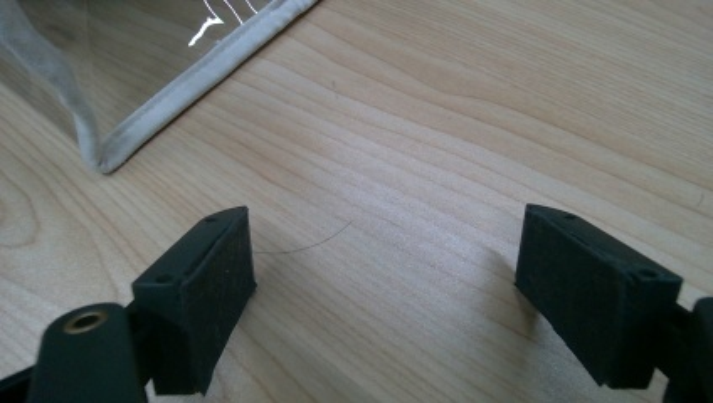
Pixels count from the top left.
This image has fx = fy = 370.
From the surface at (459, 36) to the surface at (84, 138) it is 5.9 inches.
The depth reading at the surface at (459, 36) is 6.3 inches.
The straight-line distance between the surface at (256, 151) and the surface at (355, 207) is 1.6 inches.
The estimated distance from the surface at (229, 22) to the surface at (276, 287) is 4.9 inches.
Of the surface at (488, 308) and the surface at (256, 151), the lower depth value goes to the surface at (488, 308).
